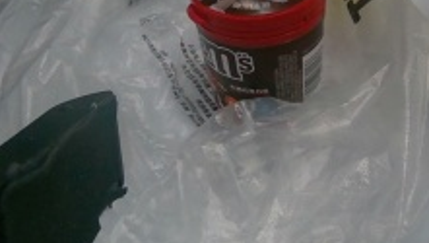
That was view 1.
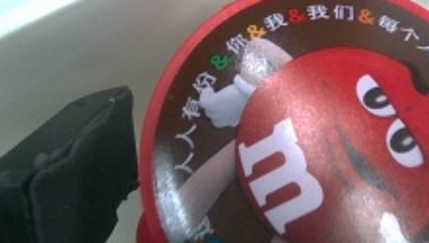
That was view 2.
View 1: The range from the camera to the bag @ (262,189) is 17.1 centimeters.
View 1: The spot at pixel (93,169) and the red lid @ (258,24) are 11.1 centimeters apart.
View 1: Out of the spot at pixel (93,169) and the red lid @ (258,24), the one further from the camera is the red lid @ (258,24).
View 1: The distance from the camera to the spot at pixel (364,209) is 15.3 centimeters.
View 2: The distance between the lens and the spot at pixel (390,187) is 6.3 centimeters.
